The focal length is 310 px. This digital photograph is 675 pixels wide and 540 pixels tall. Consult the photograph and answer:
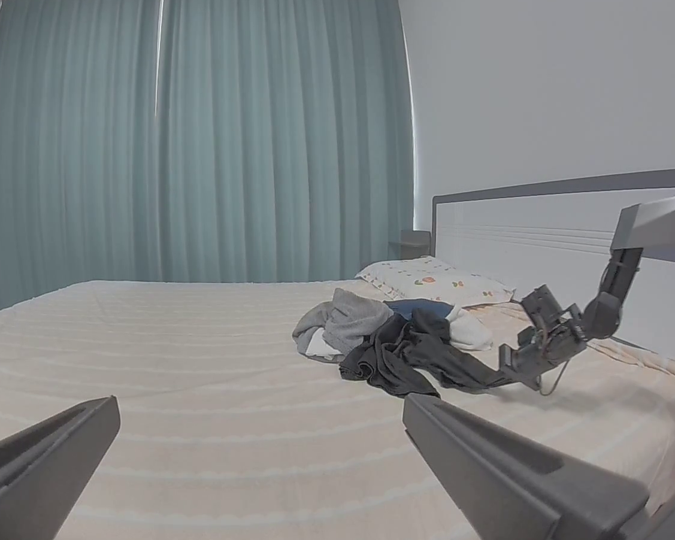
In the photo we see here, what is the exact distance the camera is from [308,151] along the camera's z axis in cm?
187.1

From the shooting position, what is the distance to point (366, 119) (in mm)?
1941

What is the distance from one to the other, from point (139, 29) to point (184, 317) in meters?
2.061

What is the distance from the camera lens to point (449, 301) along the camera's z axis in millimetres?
1155

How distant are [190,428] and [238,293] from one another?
965mm

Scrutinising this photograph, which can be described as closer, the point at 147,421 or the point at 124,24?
the point at 147,421

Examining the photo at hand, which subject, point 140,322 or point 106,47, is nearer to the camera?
point 140,322

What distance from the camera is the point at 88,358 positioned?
0.578 m

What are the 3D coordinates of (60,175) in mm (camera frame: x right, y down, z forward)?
(-1878, -655, 1524)

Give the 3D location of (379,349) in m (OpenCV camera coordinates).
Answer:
(0.099, 0.182, 0.720)

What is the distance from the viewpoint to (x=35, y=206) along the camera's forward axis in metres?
1.507

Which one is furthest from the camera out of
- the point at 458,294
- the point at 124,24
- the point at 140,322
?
the point at 124,24

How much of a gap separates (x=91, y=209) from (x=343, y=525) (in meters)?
2.213

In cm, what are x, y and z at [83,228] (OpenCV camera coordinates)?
(-169.1, -26.5, 162.5)

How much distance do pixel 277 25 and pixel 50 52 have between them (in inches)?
68.78

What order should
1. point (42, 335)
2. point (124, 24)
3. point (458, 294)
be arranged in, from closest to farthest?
point (42, 335) < point (458, 294) < point (124, 24)

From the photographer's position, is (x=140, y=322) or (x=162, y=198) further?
(x=162, y=198)

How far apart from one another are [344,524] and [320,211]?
5.821 feet

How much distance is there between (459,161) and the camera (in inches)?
59.84

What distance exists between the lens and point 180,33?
1552 mm

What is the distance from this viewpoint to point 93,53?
1.422m

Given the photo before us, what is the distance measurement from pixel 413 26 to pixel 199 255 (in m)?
2.067

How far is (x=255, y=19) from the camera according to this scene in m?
1.650
